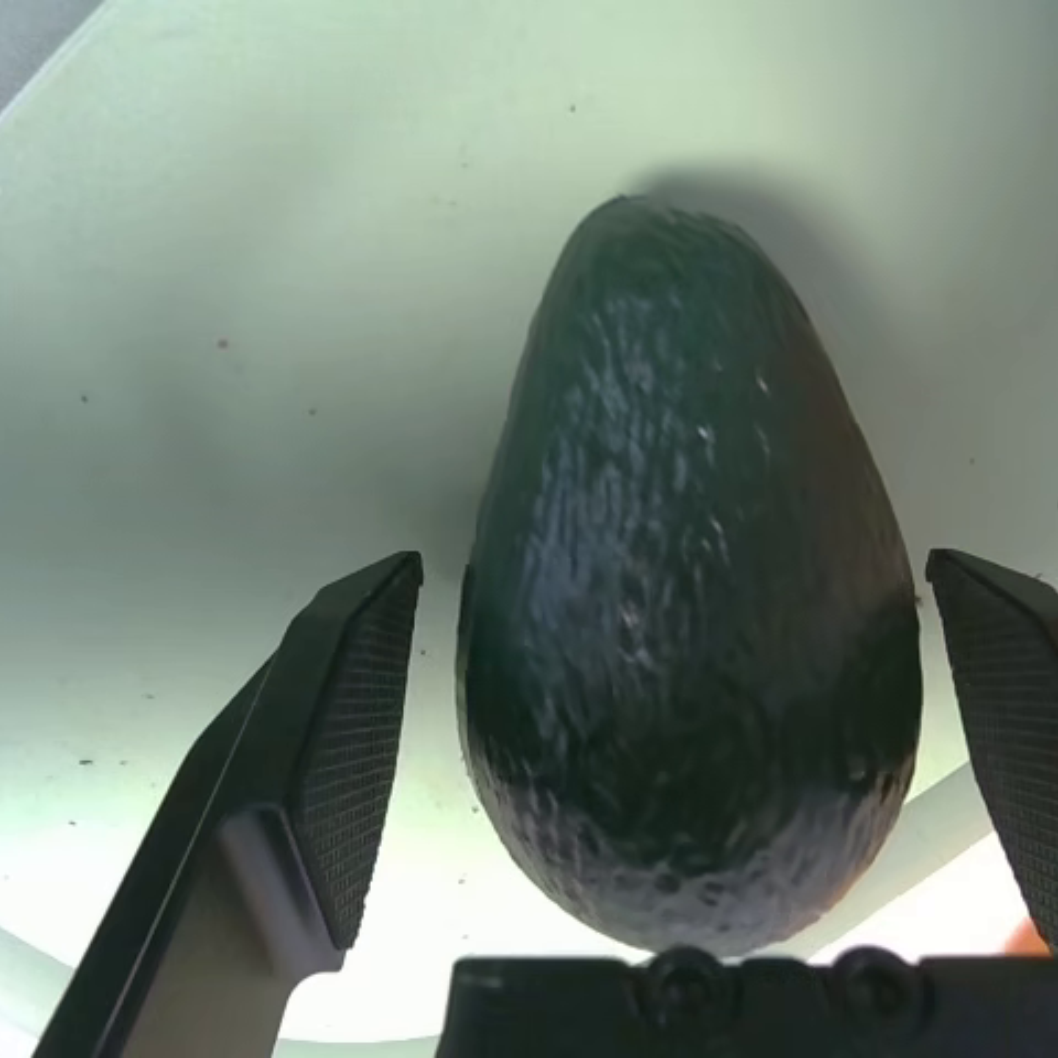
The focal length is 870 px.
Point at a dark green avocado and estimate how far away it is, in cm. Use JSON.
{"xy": [688, 662], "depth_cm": 9.8}
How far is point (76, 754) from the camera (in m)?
0.152
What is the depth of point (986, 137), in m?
0.129
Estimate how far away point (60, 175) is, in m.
0.114
